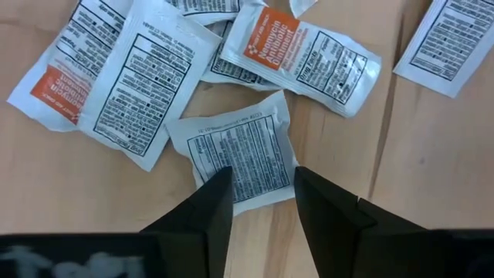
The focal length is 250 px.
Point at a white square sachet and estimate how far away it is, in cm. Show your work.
Pixel: (239, 158)
Edge pixels: (193, 171), (290, 143)
Apparent span = sqrt((290 - 193)**2 + (171 - 143)**2) = 101 px
Actual span ~ 4.2 cm
Distance = focal length * actual span / apparent span = 250 * 4.2 / 101 = 10.4 cm
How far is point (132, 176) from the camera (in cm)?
10.5
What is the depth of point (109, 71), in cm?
9.2
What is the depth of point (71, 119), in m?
0.099
